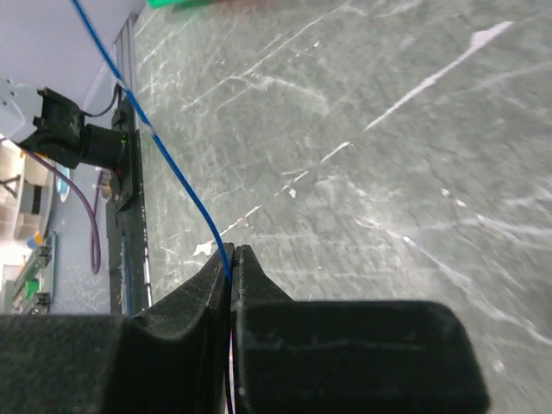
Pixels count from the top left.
1. How far does the surface at (107, 301) lie from the point of view of this shot? Answer in m.
approximately 0.547m
2. Along the viewing direction, how far away is the surface at (28, 235)? Answer in m.
approximately 2.547m
3. Is the surface at (520, 191) nearer to the point the photo was taken from than the surface at (254, 72)? Reply YES or NO.
YES
